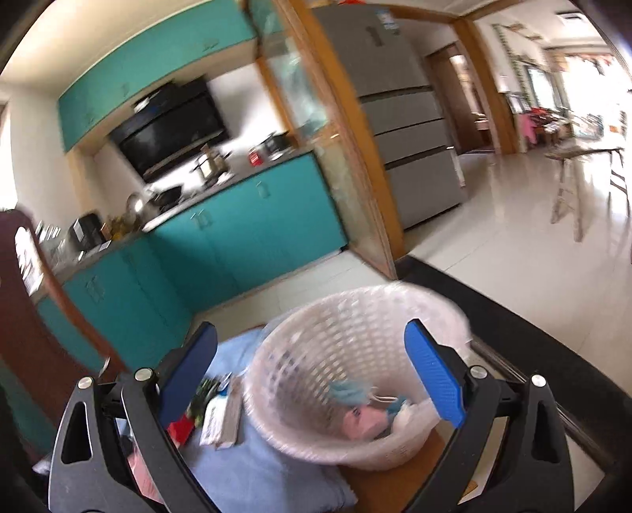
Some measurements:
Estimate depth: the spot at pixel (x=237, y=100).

168.4 cm.

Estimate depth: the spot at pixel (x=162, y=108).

133.6 cm.

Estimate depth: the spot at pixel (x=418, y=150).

146.6 cm.

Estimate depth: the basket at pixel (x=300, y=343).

38.4 cm.

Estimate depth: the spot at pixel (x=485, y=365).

55.9 cm.

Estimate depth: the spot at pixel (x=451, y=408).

6.1 cm.

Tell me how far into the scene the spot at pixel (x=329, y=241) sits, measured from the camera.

171.0 cm.

